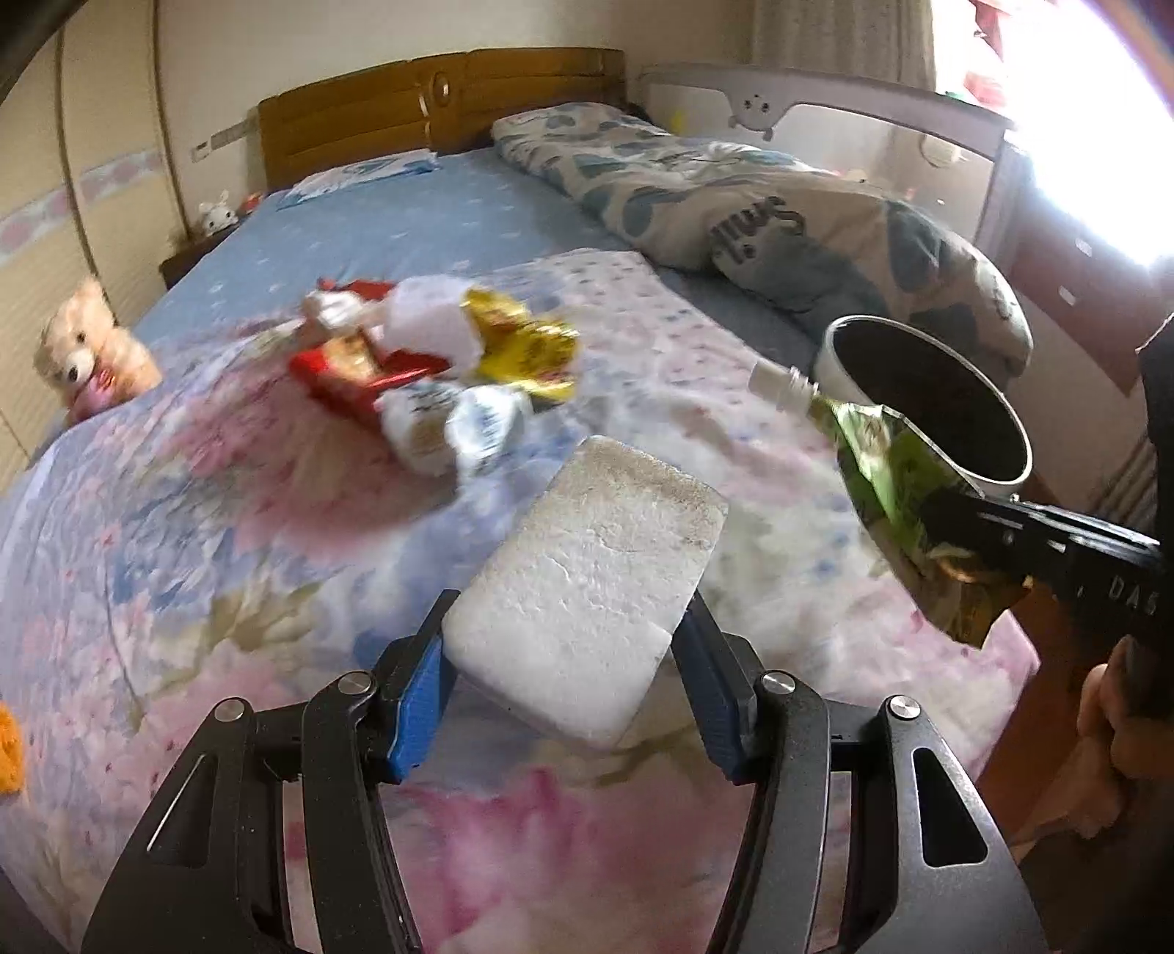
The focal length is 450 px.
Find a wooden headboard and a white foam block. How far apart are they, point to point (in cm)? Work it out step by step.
Wooden headboard: at (442, 104), depth ≈ 148.4 cm
White foam block: at (564, 627), depth ≈ 9.6 cm
Offset across the image ≈ 185.2 cm
Depth offset = 148.4 − 9.6 = 138.8 cm
Total distance = √(offset across the image² + depth offset²) = √(185.2² + 138.8²) = 231.4 cm
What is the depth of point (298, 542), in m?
0.196
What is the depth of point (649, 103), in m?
1.539
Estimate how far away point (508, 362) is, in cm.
23.0
